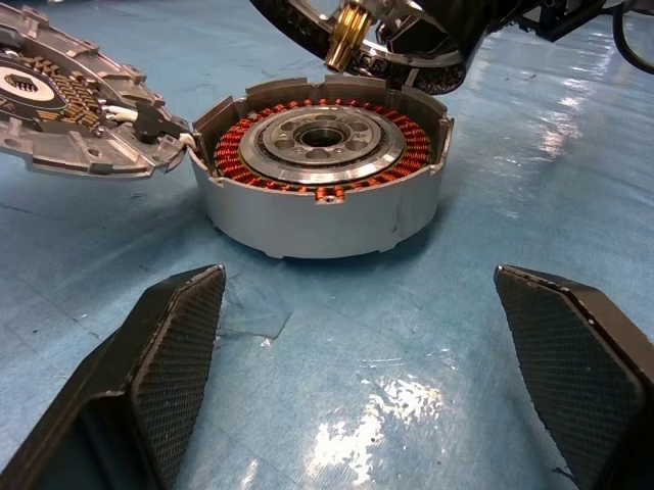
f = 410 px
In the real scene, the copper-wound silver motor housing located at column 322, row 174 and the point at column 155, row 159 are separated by 5 centimetres, point to point.
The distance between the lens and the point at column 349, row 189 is 12 centimetres.
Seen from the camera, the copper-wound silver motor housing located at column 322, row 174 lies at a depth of 13 centimetres.
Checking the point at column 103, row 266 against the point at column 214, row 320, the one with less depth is the point at column 214, row 320.
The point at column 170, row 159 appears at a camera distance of 13 centimetres.
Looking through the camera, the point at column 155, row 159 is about 12 centimetres away.
